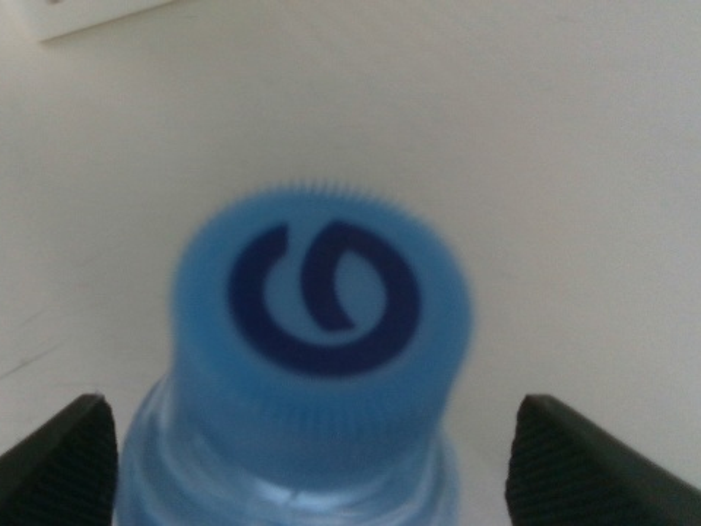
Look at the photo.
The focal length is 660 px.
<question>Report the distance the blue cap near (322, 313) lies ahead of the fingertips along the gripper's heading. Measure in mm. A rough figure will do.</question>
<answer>148 millimeters.</answer>
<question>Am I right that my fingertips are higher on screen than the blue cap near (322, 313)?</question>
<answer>No.</answer>
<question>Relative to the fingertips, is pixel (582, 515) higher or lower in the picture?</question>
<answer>Lower.</answer>
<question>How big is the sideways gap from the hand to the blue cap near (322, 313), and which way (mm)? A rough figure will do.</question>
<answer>Right by 9 millimeters.</answer>
